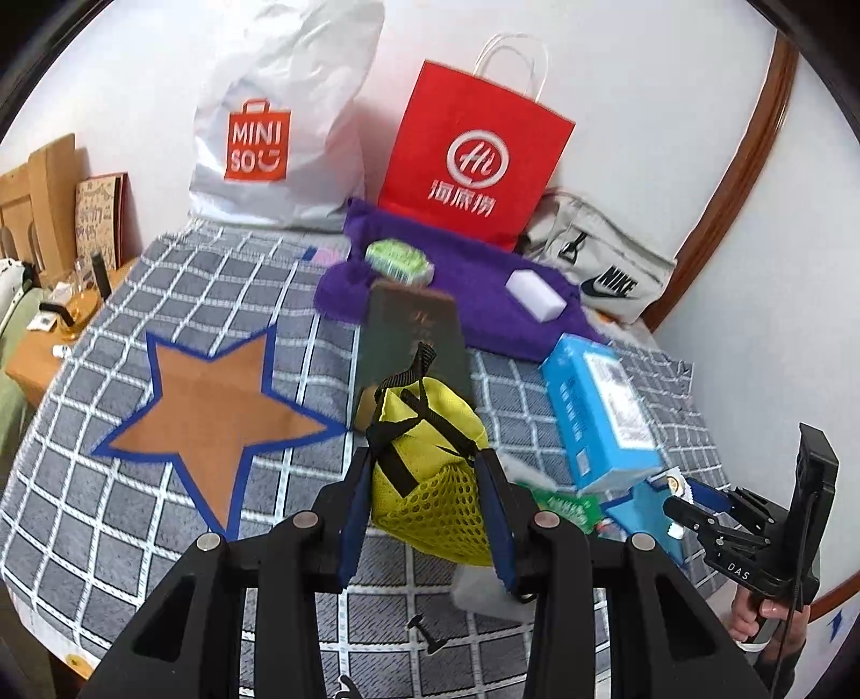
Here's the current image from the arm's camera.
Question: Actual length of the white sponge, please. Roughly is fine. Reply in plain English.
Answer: Measured end to end, the white sponge is approximately 0.09 m.

